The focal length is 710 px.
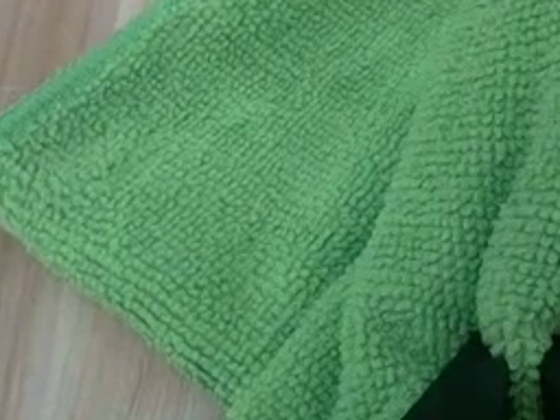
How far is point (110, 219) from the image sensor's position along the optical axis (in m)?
0.142

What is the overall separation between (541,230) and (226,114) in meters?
0.073

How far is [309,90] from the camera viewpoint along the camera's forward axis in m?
0.150

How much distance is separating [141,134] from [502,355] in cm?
8.8

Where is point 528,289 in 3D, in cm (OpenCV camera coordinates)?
(3.5, 1.1, 9.7)

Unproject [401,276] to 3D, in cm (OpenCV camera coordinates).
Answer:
(1.9, 1.0, 11.0)

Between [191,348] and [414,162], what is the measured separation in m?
0.050

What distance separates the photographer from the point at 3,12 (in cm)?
16.9

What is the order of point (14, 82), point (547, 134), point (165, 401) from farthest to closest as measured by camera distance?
point (14, 82)
point (165, 401)
point (547, 134)

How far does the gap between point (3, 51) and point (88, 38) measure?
0.056 ft

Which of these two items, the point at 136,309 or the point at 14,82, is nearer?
the point at 136,309

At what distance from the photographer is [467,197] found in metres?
0.109

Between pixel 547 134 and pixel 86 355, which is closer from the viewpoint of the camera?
pixel 547 134

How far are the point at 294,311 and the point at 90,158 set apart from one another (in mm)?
51

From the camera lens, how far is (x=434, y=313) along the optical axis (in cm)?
10.6

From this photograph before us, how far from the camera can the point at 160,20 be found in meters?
0.157

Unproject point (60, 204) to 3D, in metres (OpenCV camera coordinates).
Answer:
(-0.039, -0.001, 0.144)

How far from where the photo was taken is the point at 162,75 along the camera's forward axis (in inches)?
6.04

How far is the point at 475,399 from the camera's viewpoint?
0.249ft

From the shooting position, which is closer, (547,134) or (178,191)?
(547,134)

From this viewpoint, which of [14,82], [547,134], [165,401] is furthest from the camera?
[14,82]

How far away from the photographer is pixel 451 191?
0.111 metres

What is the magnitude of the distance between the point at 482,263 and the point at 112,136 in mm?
80
